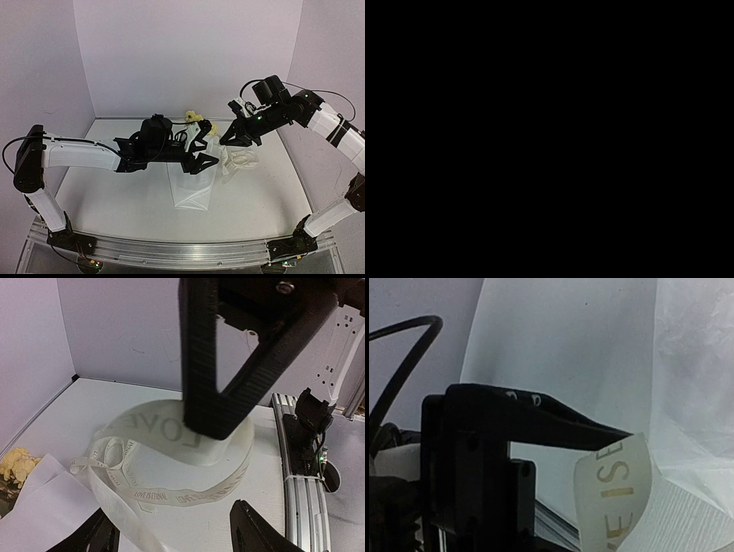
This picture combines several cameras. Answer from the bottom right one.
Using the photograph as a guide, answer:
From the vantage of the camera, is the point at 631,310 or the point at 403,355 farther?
the point at 403,355

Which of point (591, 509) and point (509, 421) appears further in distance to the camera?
point (509, 421)

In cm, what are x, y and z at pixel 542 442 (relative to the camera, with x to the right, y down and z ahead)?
(-0.4, 1.1, 13.3)

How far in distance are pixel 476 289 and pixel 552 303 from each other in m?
0.286

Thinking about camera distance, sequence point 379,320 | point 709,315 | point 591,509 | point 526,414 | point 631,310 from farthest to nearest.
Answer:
point 379,320 → point 631,310 → point 709,315 → point 526,414 → point 591,509

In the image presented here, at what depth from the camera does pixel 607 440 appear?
0.132 metres

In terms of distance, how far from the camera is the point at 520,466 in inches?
7.15

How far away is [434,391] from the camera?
0.754 meters

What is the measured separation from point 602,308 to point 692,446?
0.811 ft

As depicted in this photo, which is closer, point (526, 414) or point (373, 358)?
point (526, 414)

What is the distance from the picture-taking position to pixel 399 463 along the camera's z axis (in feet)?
0.543

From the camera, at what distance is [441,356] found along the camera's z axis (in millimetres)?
737

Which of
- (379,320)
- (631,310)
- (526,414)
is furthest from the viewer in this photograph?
(379,320)

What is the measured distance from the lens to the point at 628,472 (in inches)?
3.81

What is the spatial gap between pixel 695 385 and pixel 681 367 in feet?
0.086

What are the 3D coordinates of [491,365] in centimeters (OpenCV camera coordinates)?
(-12.2, -10.2, 66.4)

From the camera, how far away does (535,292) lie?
1.884 feet

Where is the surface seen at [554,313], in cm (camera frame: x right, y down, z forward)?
(0.4, -16.9, 53.3)

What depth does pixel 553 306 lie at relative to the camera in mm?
538

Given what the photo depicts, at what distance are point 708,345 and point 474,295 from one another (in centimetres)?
58.8

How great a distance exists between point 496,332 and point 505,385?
0.120m

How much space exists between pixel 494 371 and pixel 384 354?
251 millimetres

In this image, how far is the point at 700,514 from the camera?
34.3 centimetres
